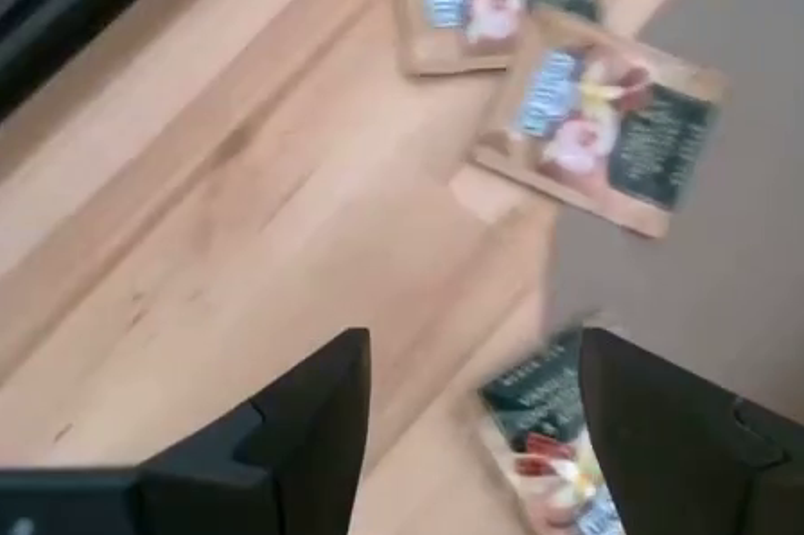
(1) Width across the dark green label near (664, 128), please.
(A) 3 millimetres (B) 6 millimetres (C) 29 millimetres (D) 14 millimetres
Solution: (C)
(2) Find the real distance, not the image one, between the dark green label near (664, 128) and the brown tea packet near (602, 114).
Solution: 24 millimetres
(3) What is the longest measurement of the dark green label near (664, 128)?
(A) 22 millimetres (B) 42 millimetres
Solution: (B)
(4) Planning a pinch grasp: is the brown tea packet near (602, 114) narrower than the 100 millimetres finger gap?
(A) Yes (B) No
Solution: (A)
(5) Please report the distance between the lens and the brown tea packet near (602, 114).
(A) 98 millimetres (B) 210 millimetres (C) 45 millimetres
Solution: (B)
